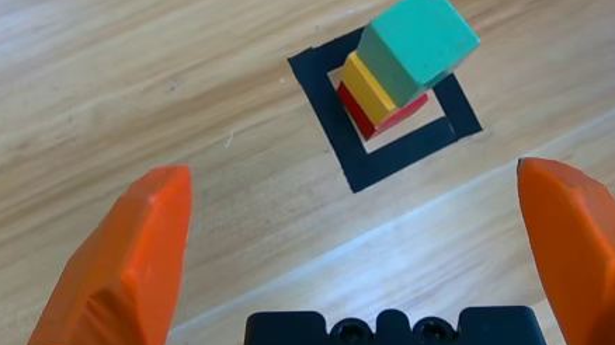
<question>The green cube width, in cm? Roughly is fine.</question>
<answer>5 cm</answer>
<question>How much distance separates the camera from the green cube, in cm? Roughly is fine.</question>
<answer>26 cm</answer>
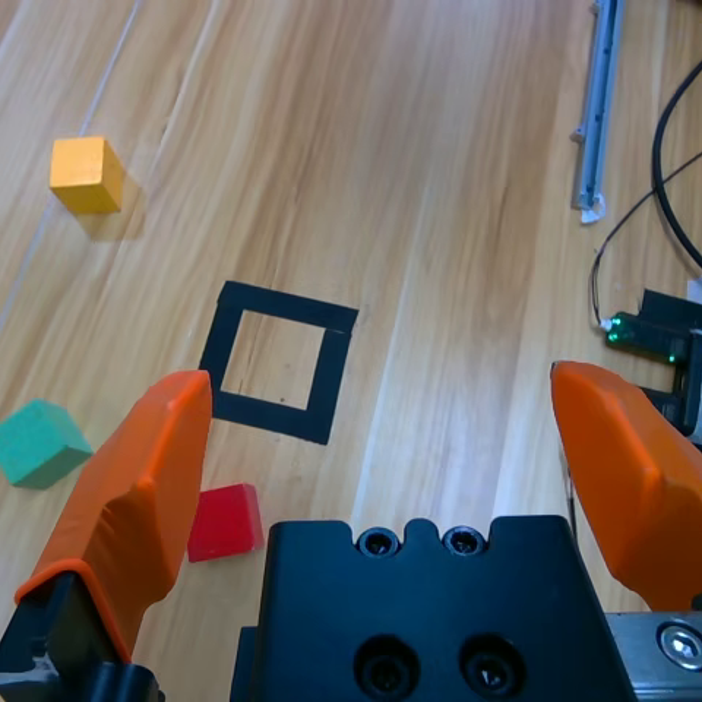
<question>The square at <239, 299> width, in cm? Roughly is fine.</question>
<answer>10 cm</answer>
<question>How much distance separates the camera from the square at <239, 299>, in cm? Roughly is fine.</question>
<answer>43 cm</answer>
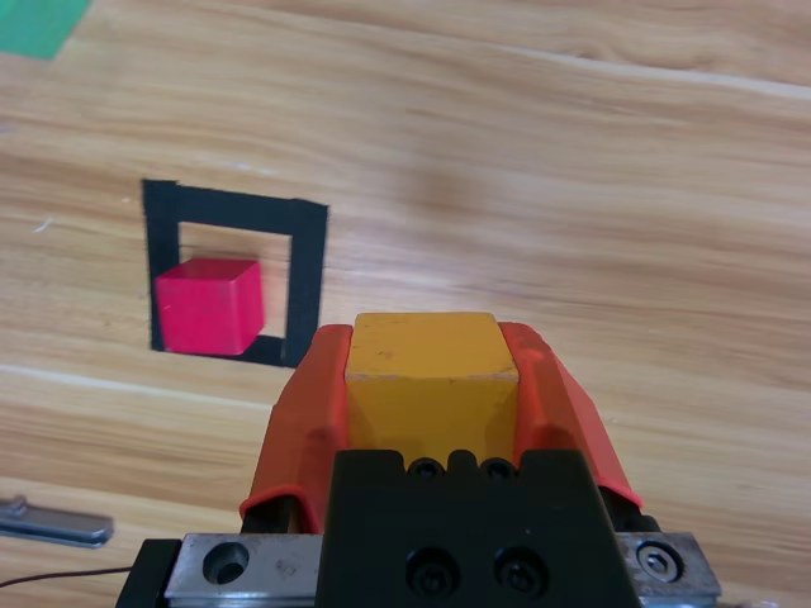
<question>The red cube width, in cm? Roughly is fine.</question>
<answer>5 cm</answer>
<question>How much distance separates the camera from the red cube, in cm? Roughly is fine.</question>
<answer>24 cm</answer>
